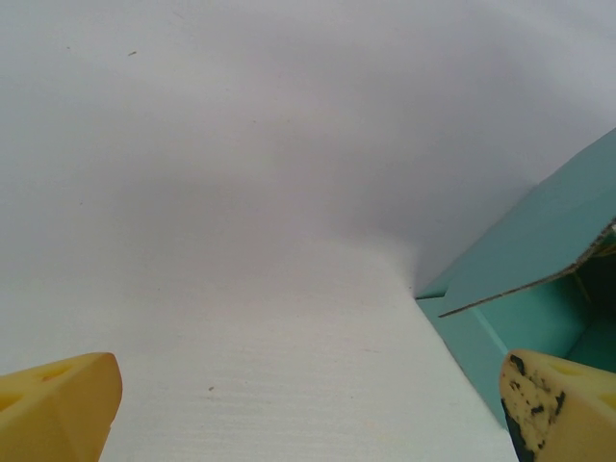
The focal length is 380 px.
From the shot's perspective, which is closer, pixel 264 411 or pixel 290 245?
pixel 264 411

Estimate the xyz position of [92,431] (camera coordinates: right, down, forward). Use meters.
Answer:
(-0.047, 0.045, 0.084)

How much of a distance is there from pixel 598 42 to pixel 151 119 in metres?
0.403

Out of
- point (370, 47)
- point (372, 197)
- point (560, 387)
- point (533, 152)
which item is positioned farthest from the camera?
point (533, 152)

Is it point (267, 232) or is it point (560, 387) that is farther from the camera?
point (267, 232)

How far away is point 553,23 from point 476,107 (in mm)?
144

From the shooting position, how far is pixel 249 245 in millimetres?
199

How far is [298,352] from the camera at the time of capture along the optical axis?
0.641ft

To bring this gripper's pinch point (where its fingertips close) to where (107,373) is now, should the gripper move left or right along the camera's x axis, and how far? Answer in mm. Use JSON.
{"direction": "left", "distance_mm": 49}

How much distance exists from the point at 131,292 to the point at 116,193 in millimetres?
48

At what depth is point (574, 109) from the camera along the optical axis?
316mm

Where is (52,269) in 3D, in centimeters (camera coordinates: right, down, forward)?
(-11.3, 1.7, 16.7)

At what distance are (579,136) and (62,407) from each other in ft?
1.253

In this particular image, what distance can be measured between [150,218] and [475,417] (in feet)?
0.707

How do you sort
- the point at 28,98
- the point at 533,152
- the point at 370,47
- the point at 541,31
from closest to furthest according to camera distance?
the point at 28,98 < the point at 370,47 < the point at 533,152 < the point at 541,31

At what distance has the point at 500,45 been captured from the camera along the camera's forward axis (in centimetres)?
30.2

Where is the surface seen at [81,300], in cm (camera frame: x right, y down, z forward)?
(-10.0, 3.1, 16.8)

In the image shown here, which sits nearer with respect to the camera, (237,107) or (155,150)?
(155,150)

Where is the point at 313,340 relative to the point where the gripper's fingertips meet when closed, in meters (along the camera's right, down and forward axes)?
(0.003, 0.023, 0.106)

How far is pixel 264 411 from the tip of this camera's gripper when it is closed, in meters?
0.107

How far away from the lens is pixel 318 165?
223 mm

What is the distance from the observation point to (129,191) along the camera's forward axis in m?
0.185

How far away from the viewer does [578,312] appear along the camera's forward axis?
257 mm

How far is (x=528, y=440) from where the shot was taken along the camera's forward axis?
82 mm

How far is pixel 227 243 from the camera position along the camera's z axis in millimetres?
196

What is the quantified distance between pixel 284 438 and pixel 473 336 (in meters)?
0.110

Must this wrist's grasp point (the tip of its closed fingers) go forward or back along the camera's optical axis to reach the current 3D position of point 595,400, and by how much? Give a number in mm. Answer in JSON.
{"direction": "back", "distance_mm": 27}
